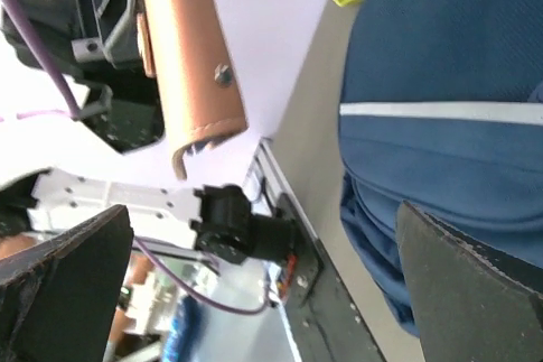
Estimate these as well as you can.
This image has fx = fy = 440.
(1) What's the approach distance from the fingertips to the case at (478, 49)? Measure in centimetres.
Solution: 11.6cm
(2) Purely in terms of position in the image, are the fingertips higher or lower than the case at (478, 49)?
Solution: lower
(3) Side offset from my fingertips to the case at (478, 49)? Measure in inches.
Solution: 4.5in right
